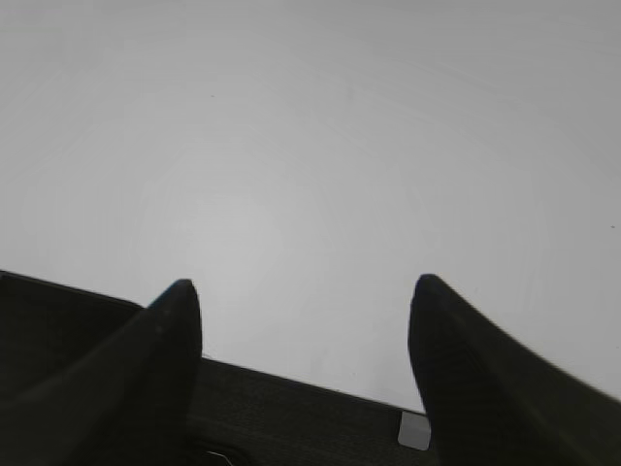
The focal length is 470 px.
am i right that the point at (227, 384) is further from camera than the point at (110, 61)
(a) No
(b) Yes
b

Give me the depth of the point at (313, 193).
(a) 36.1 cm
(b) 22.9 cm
a

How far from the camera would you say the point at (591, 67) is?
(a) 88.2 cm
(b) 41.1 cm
b

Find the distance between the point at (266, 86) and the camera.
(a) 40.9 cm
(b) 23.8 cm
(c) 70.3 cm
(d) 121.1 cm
a

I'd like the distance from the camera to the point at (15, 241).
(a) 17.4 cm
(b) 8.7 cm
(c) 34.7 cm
c

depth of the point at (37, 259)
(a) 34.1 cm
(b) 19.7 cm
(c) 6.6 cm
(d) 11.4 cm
a

